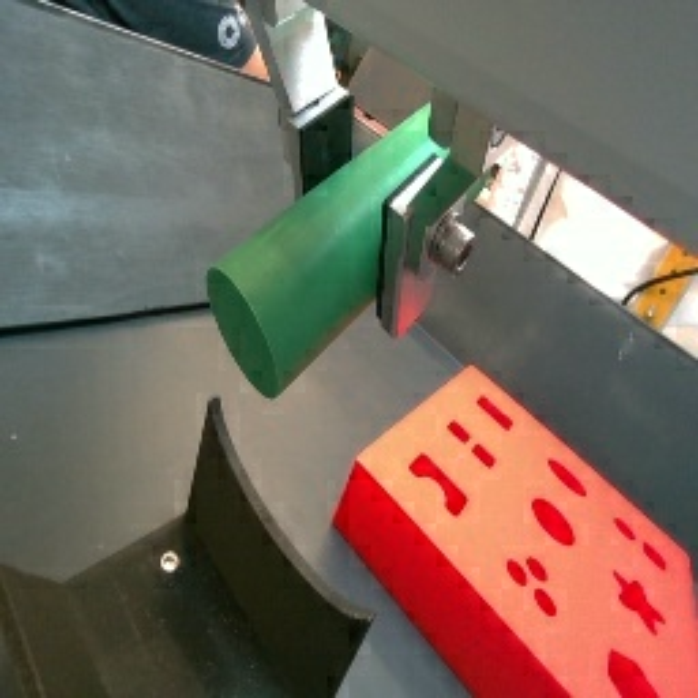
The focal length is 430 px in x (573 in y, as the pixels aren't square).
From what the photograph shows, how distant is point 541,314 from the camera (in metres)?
0.533

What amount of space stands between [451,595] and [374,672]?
0.057 m

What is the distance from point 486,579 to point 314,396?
200mm

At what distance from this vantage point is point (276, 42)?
0.118 meters

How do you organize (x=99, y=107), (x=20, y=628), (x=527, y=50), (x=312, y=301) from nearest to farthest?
(x=527, y=50)
(x=312, y=301)
(x=20, y=628)
(x=99, y=107)

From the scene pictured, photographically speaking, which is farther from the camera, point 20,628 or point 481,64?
point 20,628

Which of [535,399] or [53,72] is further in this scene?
[535,399]

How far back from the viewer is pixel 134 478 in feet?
0.889

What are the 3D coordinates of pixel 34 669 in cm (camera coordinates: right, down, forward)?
(-11.5, 9.0, 15.8)

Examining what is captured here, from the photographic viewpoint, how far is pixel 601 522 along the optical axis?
0.354 metres

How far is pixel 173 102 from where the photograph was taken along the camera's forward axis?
43.2cm

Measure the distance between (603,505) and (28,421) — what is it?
17.75 inches

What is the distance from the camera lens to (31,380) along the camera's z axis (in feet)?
0.947

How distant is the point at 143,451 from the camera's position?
0.287m

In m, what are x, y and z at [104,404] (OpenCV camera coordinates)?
(-0.168, 0.030, 0.300)

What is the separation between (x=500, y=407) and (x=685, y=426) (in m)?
0.216

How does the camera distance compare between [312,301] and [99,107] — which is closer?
[312,301]

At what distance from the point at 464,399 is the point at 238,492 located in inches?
9.84

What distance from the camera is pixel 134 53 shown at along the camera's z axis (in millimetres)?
409

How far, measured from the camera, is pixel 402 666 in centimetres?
25.7

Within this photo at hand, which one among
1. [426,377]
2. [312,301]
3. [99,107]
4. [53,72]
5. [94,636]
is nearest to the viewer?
[312,301]

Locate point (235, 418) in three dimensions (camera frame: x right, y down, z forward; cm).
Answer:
(-8.5, 4.2, 34.4)

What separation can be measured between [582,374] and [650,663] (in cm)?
28.8
